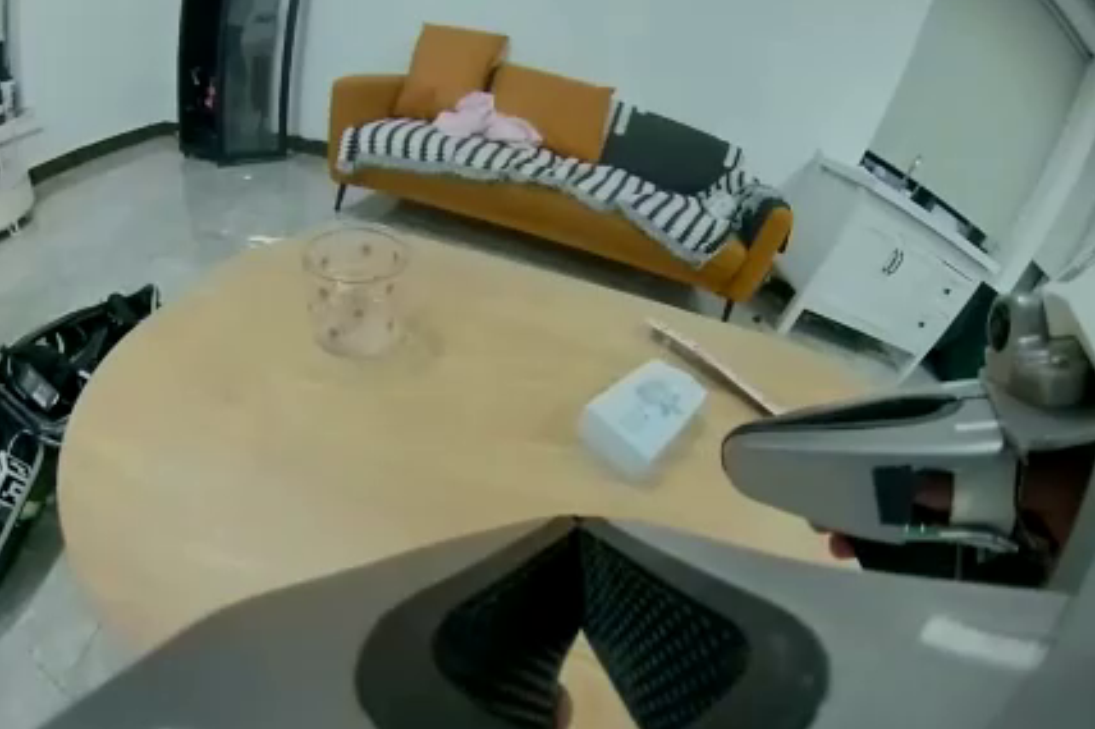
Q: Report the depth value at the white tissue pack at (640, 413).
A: Roughly 313 mm from the viewpoint.
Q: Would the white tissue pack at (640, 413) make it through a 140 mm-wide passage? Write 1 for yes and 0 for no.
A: 1
